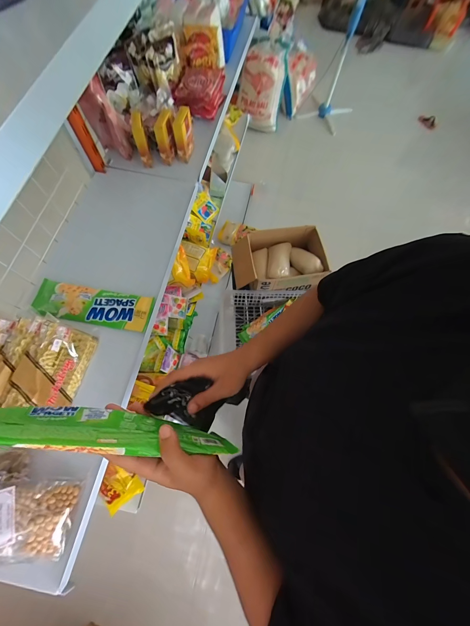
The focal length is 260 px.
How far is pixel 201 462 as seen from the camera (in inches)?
10.94

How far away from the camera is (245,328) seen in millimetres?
1035

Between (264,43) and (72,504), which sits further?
(264,43)

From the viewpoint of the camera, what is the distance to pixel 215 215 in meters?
1.068

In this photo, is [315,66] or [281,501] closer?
[281,501]

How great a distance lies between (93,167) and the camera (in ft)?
2.308

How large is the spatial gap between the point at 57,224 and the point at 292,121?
214.9 centimetres

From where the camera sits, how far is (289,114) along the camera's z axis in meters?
2.022

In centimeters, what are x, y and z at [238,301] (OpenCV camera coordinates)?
(1.4, -4.8, 104.1)

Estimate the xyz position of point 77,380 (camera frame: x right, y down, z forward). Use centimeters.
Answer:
(-30.3, 13.1, 49.6)

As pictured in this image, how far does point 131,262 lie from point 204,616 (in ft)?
7.796

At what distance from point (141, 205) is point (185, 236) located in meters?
0.266

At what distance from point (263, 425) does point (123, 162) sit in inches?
31.23

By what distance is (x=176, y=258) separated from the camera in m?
0.868

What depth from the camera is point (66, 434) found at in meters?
0.244

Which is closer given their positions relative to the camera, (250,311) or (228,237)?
(250,311)

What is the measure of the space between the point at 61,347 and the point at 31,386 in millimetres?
77

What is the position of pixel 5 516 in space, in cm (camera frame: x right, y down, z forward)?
(-34.3, 30.4, 38.3)

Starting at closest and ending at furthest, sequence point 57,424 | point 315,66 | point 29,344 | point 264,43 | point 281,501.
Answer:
point 57,424 → point 281,501 → point 29,344 → point 264,43 → point 315,66

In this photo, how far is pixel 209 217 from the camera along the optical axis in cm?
105.4

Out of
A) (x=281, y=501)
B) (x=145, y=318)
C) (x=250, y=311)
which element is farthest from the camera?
(x=250, y=311)

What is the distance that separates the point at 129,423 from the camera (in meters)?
0.303

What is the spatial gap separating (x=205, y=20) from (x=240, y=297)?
32.75 inches
